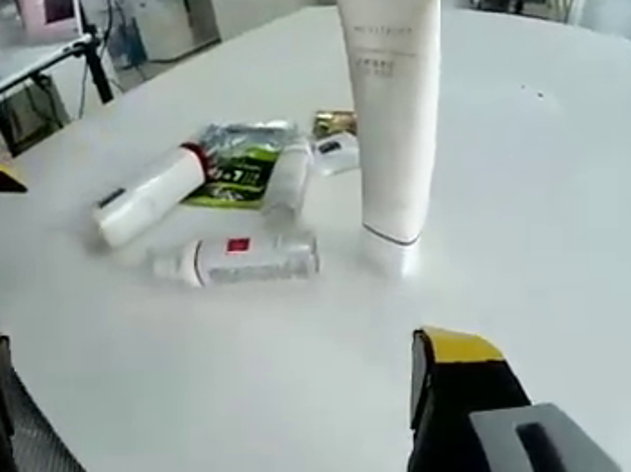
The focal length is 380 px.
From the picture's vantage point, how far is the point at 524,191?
31.6cm

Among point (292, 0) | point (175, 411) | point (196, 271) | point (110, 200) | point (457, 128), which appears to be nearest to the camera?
point (175, 411)

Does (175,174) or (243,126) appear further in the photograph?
(243,126)

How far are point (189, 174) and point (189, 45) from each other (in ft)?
12.449

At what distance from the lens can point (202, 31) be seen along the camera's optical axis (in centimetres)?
343.7

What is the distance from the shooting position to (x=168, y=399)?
0.204 metres

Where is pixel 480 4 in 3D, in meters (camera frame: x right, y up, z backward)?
(1.790, 2.084, -2.990)

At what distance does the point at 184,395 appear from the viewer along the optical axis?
207 mm

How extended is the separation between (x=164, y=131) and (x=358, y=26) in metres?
0.390

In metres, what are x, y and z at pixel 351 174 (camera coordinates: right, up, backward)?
(0.035, 0.057, -0.362)

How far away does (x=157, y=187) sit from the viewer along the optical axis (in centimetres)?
31.9

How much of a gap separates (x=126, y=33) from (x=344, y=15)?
14.050 feet

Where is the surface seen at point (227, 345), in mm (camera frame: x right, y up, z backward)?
(-53, -72, -234)

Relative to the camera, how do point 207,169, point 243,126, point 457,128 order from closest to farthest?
point 207,169 → point 457,128 → point 243,126

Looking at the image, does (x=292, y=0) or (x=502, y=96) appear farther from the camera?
(x=292, y=0)

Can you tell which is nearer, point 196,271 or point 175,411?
point 175,411

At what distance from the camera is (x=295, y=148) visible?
1.167ft

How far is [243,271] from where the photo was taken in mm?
256

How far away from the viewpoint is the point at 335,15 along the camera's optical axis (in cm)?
93.8

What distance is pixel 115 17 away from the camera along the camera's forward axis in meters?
3.257

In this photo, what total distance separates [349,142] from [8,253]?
1.275ft

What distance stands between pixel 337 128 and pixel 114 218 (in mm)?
265

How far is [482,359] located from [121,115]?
63.4 cm
